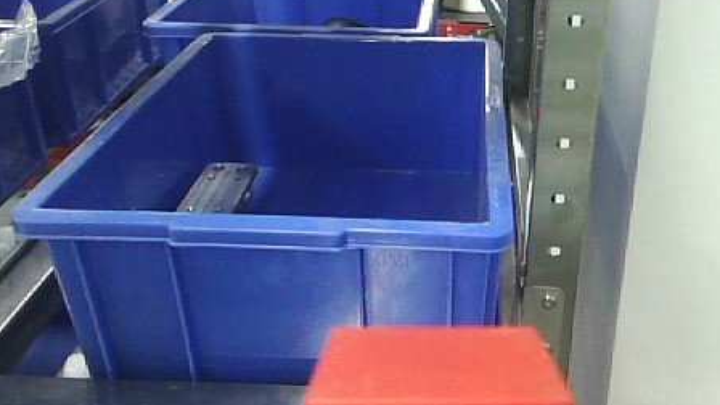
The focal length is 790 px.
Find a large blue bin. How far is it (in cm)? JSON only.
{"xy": [378, 222], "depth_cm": 53.7}
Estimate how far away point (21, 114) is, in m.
0.915
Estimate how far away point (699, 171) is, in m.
0.729
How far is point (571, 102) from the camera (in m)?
0.634
